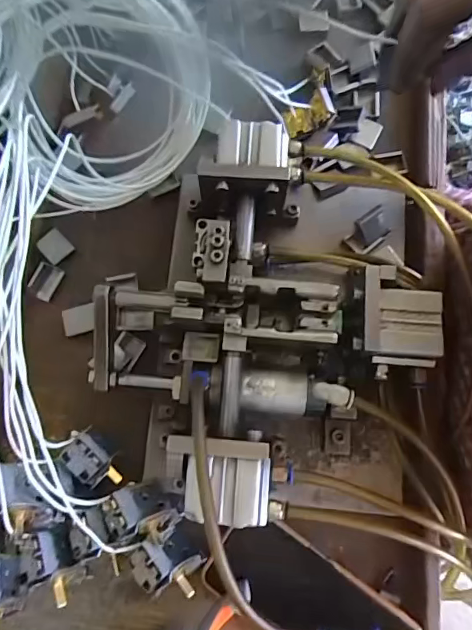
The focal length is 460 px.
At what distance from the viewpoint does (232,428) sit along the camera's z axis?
0.350 metres

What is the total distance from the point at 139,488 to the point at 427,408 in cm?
25.2

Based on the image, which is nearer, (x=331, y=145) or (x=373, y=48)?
(x=331, y=145)

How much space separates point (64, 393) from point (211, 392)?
0.147 m

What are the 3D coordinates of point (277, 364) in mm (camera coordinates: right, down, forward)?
(36, 43, 402)

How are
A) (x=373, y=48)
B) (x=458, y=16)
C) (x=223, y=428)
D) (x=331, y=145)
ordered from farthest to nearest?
(x=373, y=48) → (x=331, y=145) → (x=223, y=428) → (x=458, y=16)

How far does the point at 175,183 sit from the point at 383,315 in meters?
0.240

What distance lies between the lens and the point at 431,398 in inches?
15.69

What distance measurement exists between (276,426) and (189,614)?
16.4 cm

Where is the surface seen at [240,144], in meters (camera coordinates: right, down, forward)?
(0.004, -0.151, 0.405)

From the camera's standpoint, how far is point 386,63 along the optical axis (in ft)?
1.000

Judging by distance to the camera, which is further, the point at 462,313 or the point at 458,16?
the point at 462,313

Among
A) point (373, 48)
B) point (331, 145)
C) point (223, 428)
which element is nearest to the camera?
point (223, 428)

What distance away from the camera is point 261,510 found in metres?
0.321

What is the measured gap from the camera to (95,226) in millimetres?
446

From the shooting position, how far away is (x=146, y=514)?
349 mm

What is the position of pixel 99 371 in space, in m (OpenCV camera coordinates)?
(-0.112, 0.047, 0.377)

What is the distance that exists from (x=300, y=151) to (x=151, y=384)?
23.9 centimetres

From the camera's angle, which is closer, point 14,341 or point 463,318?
point 14,341

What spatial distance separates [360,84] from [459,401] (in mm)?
336

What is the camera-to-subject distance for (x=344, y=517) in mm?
330

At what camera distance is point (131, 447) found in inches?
16.56

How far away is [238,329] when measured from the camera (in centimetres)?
35.1
